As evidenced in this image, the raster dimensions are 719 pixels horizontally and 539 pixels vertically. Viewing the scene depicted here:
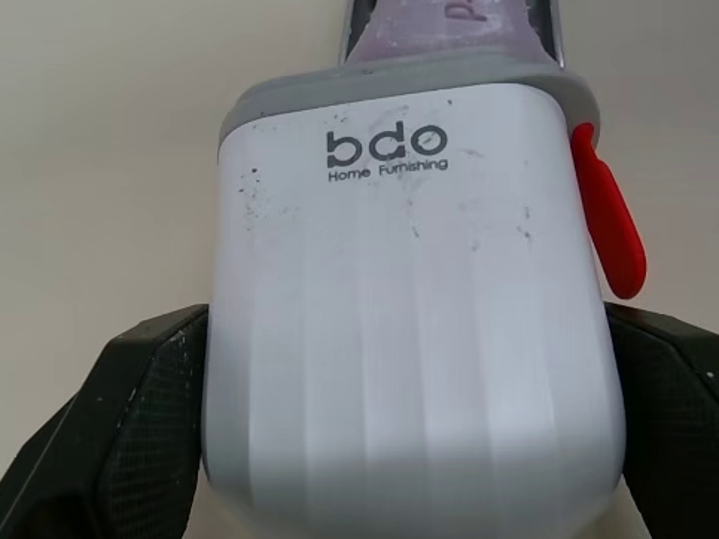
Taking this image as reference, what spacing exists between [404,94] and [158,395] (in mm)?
60

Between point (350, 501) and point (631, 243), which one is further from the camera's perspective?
point (631, 243)

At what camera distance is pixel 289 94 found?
0.335 ft

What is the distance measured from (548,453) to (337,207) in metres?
0.045

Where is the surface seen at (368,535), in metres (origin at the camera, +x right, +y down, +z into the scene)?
(0.001, 0.033, 0.070)

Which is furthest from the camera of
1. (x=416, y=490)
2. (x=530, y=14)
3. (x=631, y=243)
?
(x=530, y=14)

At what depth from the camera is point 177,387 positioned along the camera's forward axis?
80mm

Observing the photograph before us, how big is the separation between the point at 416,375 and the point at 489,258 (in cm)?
2.0

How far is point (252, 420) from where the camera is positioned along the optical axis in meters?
0.074

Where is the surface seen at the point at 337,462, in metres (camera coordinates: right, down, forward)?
(-0.003, 0.024, 0.070)

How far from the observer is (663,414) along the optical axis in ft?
0.246

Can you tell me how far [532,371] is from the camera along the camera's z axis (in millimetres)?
72

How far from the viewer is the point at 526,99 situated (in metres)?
0.093

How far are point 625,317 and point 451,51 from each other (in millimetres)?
52

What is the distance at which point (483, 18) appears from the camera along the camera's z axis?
0.399 feet

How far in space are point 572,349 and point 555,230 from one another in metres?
0.019

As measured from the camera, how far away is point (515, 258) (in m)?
0.080

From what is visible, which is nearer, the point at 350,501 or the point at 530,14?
the point at 350,501

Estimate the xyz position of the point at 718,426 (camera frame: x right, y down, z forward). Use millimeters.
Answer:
(40, 17, 63)

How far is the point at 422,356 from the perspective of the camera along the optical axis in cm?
7.4

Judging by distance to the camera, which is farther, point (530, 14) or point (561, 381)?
point (530, 14)

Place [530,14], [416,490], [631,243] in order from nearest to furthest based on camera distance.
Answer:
[416,490], [631,243], [530,14]

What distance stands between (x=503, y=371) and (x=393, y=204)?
0.096 ft
